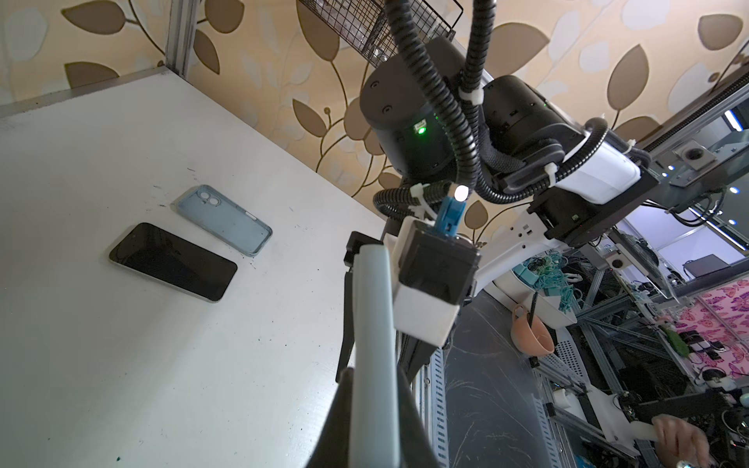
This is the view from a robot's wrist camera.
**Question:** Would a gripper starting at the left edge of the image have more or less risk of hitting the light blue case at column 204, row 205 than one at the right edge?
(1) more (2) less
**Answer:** (1) more

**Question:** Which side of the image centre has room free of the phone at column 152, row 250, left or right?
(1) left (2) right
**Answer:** (2) right

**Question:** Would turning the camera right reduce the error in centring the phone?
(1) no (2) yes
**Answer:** (1) no

